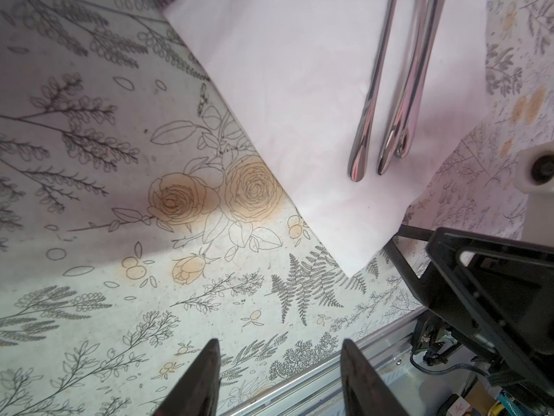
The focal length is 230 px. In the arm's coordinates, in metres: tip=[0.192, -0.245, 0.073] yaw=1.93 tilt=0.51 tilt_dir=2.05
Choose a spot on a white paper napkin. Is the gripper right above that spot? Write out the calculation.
White paper napkin: pixel (285, 57)
Where the gripper would land: (227, 265)
Error right in the picture ≈ 0.038 m
Error up in the picture ≈ 0.106 m
Picture right, in the arm's axes = (cos(yaw), sin(yaw)) = (cos(1.93), sin(1.93)) = (-0.352, 0.936)
Picture up, in the arm's axes = (-sin(yaw), cos(yaw)) = (-0.936, -0.352)
Move = error right * picture right + error up * picture up = 0.038 * (-0.352, 0.936) + 0.106 * (-0.936, -0.352) = (-0.113, -0.002) m
Target = tip + move = (0.192, -0.245) + (-0.113, -0.002) = (0.079, -0.247) m
Distance to move = sqrt((-0.113)^2 + (-0.002)^2) = 0.113 m
Lined up (within 0.02 m)? 0.113 >= 0.02, so no
